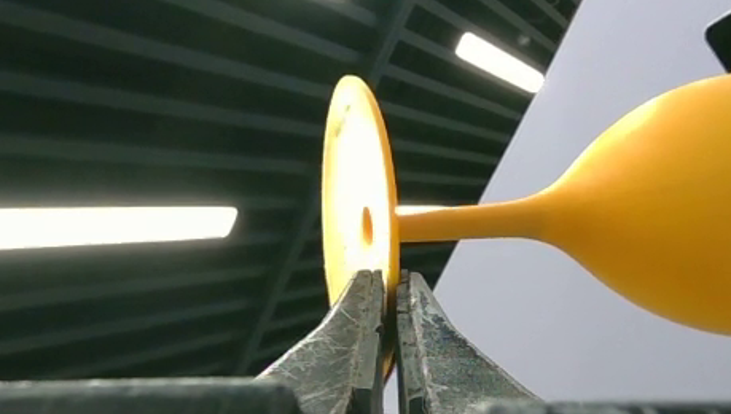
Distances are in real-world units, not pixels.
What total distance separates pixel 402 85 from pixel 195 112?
1053 millimetres

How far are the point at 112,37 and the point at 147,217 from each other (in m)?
0.602

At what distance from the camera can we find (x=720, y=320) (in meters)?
0.173

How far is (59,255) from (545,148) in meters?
1.505

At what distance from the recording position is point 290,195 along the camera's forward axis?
259.3 centimetres

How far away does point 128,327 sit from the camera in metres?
2.240

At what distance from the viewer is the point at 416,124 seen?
302.1 centimetres

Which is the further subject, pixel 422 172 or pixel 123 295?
pixel 422 172

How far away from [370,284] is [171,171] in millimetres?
2053

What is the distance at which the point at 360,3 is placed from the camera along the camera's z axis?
2.284 metres

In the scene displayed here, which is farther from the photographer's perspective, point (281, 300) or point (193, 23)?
point (281, 300)

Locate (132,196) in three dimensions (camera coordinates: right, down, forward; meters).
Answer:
(-0.666, -0.033, 2.029)

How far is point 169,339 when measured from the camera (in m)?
2.483

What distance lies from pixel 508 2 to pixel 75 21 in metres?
2.103

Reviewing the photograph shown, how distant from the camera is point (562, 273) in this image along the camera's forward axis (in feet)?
2.795

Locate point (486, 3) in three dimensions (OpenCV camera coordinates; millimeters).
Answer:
(529, -885, 2940)

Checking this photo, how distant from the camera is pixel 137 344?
7.758 feet

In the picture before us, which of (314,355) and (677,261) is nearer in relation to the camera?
(314,355)

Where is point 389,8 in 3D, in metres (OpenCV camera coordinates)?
(0.087, -0.701, 2.406)

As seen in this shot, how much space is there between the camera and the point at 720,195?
15.9cm

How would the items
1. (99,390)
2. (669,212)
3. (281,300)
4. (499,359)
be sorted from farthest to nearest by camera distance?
(281,300) → (499,359) → (669,212) → (99,390)

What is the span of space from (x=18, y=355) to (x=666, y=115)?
2.142m

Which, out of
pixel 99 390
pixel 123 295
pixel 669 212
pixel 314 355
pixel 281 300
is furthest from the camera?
pixel 281 300
